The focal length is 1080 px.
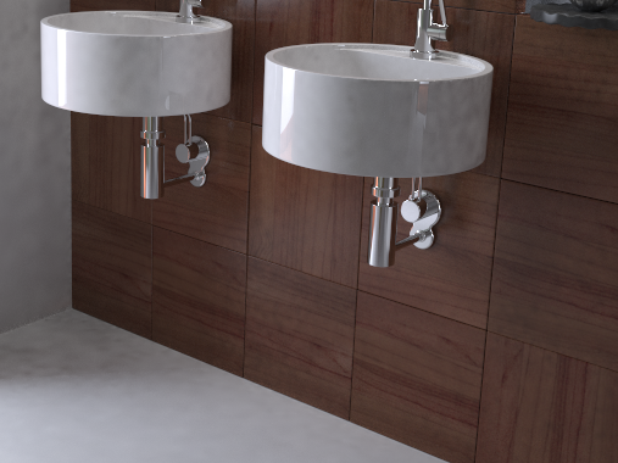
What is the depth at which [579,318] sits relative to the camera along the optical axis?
207 centimetres

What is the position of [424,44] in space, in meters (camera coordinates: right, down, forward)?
(0.22, -0.36, 2.06)

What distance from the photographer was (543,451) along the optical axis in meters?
2.19

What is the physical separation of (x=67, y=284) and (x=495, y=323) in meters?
1.31

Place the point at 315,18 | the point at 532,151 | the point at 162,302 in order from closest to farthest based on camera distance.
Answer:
the point at 532,151 < the point at 315,18 < the point at 162,302

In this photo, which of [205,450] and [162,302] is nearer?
[205,450]

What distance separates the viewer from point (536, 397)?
7.12ft

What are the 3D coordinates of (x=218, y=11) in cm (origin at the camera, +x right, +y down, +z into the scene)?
(-21, -50, 245)

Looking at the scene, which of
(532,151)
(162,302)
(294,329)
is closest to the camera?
(532,151)

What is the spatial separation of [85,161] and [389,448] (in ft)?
3.63

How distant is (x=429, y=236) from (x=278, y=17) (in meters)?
0.59

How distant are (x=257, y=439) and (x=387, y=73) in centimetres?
85

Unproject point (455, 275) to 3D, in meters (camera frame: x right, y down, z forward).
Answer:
(0.30, 0.09, 2.22)

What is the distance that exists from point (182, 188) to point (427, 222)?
2.30 feet

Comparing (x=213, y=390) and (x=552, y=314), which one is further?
(x=213, y=390)

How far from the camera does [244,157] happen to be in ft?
8.19

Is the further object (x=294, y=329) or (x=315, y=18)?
(x=294, y=329)

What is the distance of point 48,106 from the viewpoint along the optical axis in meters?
2.78

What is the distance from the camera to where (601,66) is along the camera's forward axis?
193 centimetres

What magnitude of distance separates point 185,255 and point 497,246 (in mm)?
869

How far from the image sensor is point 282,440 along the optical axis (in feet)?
7.84

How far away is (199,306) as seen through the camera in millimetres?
2701

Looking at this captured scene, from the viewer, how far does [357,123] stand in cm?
180
